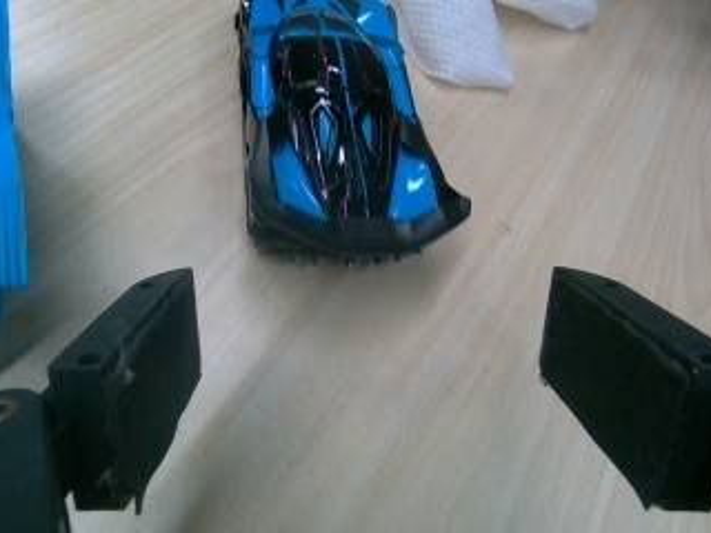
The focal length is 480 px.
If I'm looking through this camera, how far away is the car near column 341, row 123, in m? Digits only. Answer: 0.162
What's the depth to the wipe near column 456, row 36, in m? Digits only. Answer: 0.222
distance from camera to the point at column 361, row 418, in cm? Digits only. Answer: 14.7
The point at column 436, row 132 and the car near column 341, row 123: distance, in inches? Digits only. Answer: 2.6
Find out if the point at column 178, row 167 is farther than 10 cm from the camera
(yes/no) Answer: yes
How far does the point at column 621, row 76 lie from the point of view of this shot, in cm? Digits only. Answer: 26.8
